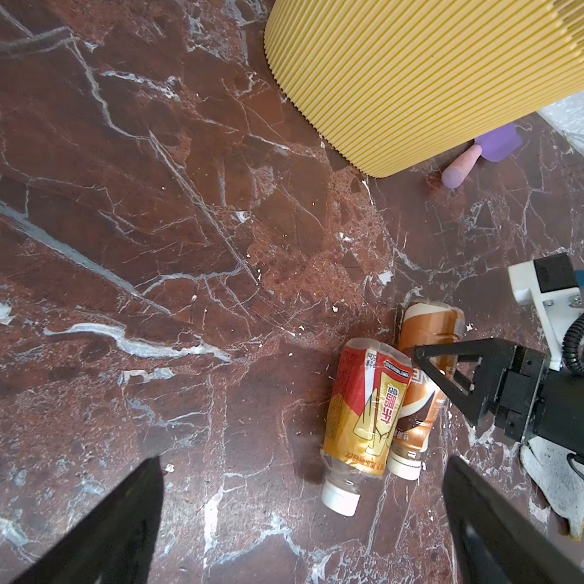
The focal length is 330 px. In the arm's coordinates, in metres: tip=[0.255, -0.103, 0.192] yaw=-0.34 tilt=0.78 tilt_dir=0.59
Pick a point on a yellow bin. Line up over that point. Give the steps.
Yellow bin: pixel (419, 76)
Where the gripper would land: (176, 393)
Offset right in the picture ≈ 0.134 m
Offset up in the picture ≈ 0.214 m
Picture right, in the arm's axes = (cos(yaw), sin(yaw)) = (cos(-0.34), sin(-0.34)) = (0.943, -0.333)
Picture up, in the arm's axes = (-sin(yaw), cos(yaw)) = (0.333, 0.943)
Move = offset right × picture right + offset up × picture up = 0.134 × (0.943, -0.333) + 0.214 × (0.333, 0.943) = (0.198, 0.157) m
Target = tip + move = (0.255, -0.103) + (0.198, 0.157) = (0.453, 0.054) m
Distance to move = √(0.198² + 0.157²) = 0.253 m
Already lined up (within 0.02 m)? 0.253 ≥ 0.02, so no
